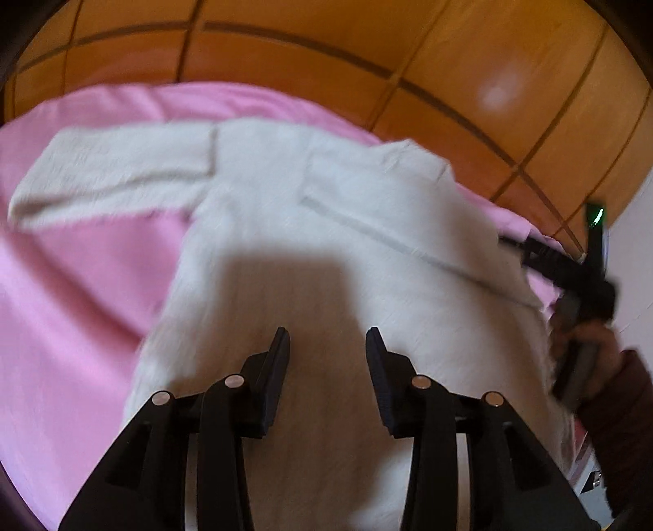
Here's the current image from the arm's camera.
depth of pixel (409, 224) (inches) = 9.5
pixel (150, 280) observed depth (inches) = 5.7
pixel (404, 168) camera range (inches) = 12.1
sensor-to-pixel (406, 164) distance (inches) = 12.2
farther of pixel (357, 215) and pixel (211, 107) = pixel (211, 107)
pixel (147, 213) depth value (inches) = 6.7
